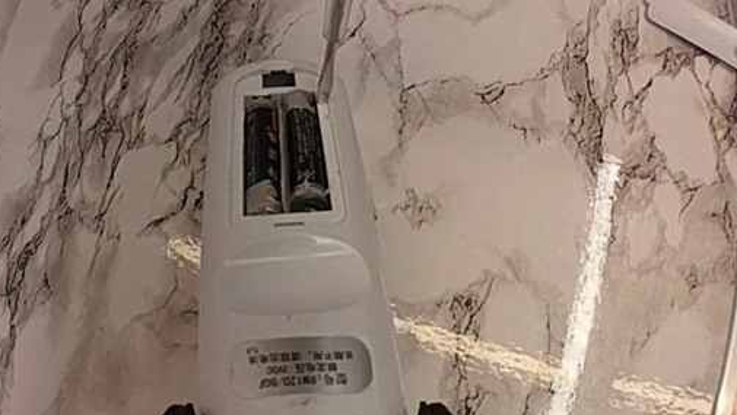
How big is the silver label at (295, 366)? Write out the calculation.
True span ≈ 2.7 cm
Edges: (230, 370), (372, 363)
Span in the image = √((372 − 230)² + (370 − 363)²) = 142 px
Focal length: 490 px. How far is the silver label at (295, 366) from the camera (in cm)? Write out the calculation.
Distance from the camera = focal length × true span / span in the image = 490 × 2.7 / 142 = 9.3 cm
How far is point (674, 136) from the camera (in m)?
0.175
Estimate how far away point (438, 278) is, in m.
0.176
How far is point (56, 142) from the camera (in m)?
0.231
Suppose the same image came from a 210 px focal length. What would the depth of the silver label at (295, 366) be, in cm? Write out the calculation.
Distance from the camera = focal length × true span / span in the image = 210 × 2.7 / 142 = 4.0 cm
